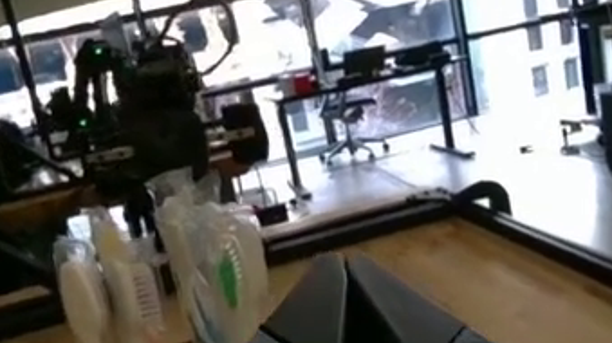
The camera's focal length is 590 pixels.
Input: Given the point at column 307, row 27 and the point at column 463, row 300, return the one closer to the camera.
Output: point at column 463, row 300
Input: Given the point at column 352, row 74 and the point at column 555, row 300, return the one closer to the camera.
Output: point at column 555, row 300
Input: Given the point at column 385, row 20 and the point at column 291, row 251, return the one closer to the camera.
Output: point at column 291, row 251
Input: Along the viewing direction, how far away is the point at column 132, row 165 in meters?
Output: 0.570
